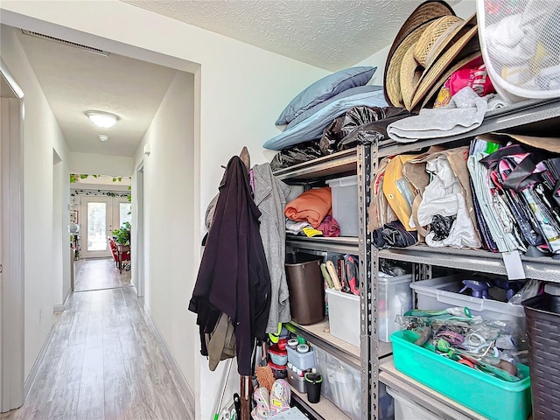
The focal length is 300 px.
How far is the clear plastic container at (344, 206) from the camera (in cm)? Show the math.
Edge pixels: (341, 177), (345, 236)
True span ≈ 28.3 cm
Span in pixels = √((345 − 341)² + (236 − 177)²) = 59 px
Distance from the camera = focal length × true span ÷ span in pixels = 300 × 28.3 ÷ 59 = 143.9 cm
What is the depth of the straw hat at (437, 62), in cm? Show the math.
Edge pixels: (476, 16), (391, 102)
True span ≈ 39.0 cm
Span in pixels = √((476 − 391)² + (102 − 16)²) = 121 px
Distance from the camera = focal length × true span ÷ span in pixels = 300 × 39.0 ÷ 121 = 96.7 cm
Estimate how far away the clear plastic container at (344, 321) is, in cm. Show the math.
Edge pixels: (326, 289), (359, 347)
True span ≈ 29.8 cm
Span in pixels = √((359 − 326)² + (347 − 289)²) = 67 px
Distance from the camera = focal length × true span ÷ span in pixels = 300 × 29.8 ÷ 67 = 133.4 cm
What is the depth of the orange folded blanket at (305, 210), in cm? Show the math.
Edge pixels: (284, 208), (331, 208)
True span ≈ 24.0 cm
Span in pixels = 331 − 284 = 47 px
Distance from the camera = focal length × true span ÷ span in pixels = 300 × 24.0 ÷ 47 = 153.2 cm
